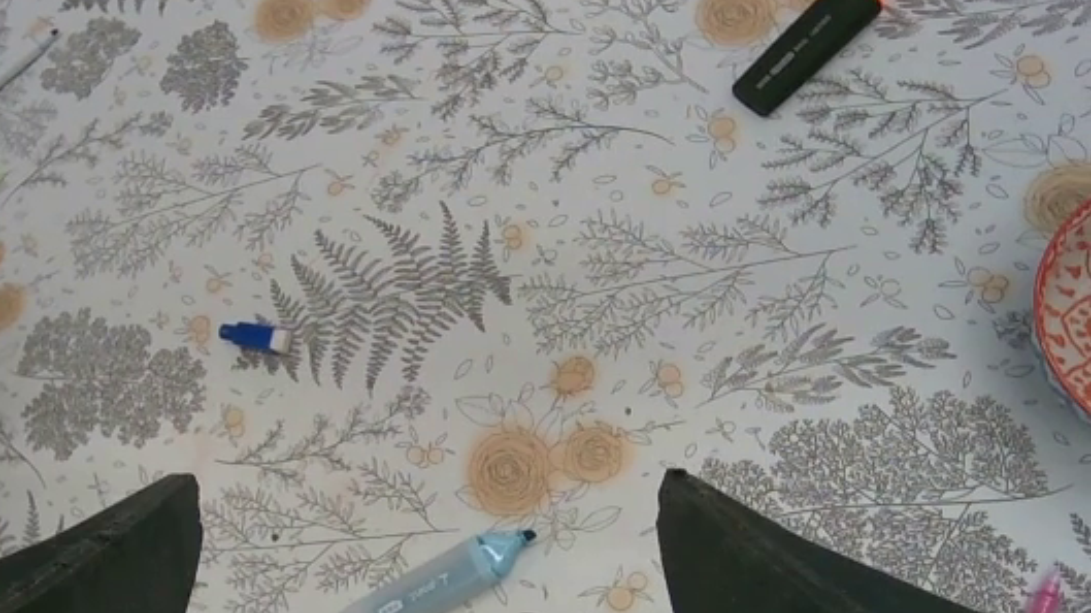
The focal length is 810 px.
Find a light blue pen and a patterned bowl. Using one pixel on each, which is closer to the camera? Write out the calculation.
Light blue pen: at (419, 597), depth ~ 37.6 cm
Patterned bowl: at (1061, 259), depth ~ 31.3 cm
Comparison: 31.3 < 37.6
Closer: patterned bowl
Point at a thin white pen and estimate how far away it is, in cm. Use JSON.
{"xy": [19, 62], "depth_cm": 53.7}
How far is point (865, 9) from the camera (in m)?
0.38
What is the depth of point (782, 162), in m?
0.39
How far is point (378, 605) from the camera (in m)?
0.38
